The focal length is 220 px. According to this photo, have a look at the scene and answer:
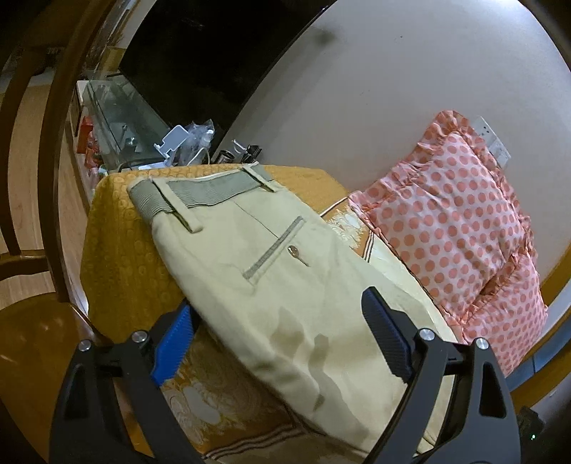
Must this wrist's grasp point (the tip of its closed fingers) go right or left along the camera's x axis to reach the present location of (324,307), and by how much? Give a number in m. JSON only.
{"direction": "right", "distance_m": 0.030}

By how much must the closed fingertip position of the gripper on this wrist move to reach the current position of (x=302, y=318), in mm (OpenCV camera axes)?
(12, 20, 3)

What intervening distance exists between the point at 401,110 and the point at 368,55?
216 millimetres

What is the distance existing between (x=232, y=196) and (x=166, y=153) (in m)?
0.468

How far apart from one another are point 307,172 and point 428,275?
1.279 feet

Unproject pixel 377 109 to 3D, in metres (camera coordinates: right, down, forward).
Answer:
(0.283, -0.380, 0.552)

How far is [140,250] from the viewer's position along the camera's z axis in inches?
4.75

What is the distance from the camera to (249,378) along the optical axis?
105 mm

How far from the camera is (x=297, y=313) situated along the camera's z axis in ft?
0.443

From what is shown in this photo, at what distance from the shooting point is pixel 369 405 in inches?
3.95

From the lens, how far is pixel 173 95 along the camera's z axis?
638 mm

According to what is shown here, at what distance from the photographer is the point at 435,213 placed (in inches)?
17.56

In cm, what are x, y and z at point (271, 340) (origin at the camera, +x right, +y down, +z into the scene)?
(-0.7, 5.6, 10.5)

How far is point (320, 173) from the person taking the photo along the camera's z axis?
0.547m

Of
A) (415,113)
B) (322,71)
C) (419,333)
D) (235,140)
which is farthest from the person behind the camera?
(235,140)

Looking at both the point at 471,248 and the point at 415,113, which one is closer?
the point at 471,248

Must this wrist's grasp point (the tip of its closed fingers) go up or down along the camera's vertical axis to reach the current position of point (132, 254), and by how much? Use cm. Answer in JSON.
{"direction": "up", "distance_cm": 2.0}

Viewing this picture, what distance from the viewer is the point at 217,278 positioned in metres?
0.116

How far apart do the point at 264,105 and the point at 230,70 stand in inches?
8.22

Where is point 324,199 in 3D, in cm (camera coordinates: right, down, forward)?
(7.5, -6.5, 41.2)

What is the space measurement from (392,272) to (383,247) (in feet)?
0.279

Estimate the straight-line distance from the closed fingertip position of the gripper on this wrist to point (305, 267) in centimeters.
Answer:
5.6

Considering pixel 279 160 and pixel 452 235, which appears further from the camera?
pixel 279 160

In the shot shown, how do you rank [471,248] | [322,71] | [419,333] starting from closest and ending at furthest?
[419,333]
[471,248]
[322,71]

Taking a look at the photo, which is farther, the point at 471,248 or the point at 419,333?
the point at 471,248

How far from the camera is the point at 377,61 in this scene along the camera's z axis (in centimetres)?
48.5

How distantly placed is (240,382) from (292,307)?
0.195 feet
